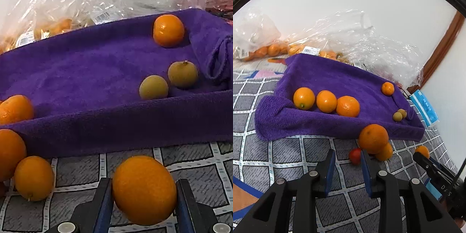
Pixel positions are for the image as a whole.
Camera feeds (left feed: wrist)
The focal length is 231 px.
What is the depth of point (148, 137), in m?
0.17
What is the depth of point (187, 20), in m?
0.29
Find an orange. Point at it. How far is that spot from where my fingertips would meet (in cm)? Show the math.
Where the fingertips would meet: pixel (145, 189), depth ≈ 12.9 cm
Orange: pixel (144, 190), depth ≈ 10.1 cm
Ahead = object depth - fingertip depth = 10.1 - 12.9 = -2.8 cm
Right of the fingertips ≈ -0.1 cm
Down from the fingertips ≈ -0.8 cm
Total distance = √(ahead² + right² + down²) = √((-2.8)² + (-0.1)² + (-0.8)²) = 2.9 cm
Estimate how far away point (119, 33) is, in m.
0.31
